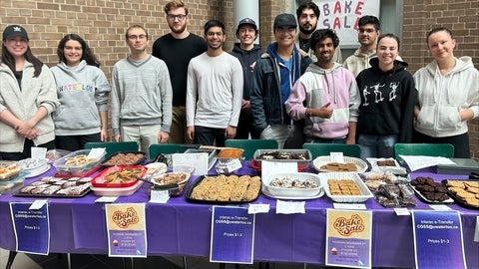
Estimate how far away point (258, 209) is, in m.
1.938
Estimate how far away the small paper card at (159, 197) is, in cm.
208.6
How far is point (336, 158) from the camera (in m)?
2.641
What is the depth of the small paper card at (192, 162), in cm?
247.3
